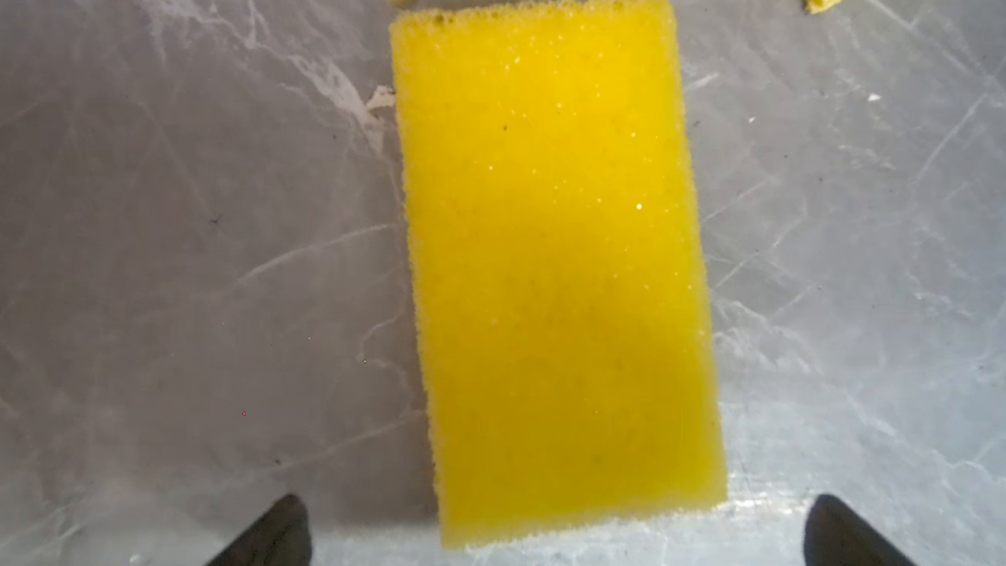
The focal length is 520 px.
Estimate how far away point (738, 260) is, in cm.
14.3
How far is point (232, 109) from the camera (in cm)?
13.5
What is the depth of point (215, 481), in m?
0.13
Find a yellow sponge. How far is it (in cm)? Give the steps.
Pixel: (550, 187)
Edges: (414, 281), (700, 251)
Size in the image = sqrt((700 - 414)**2 + (281 - 251)**2) = 288 px
True size ~ 6.6 cm
Depth = focal length * true size / size in the image = 520 * 6.6 / 288 = 11.9 cm
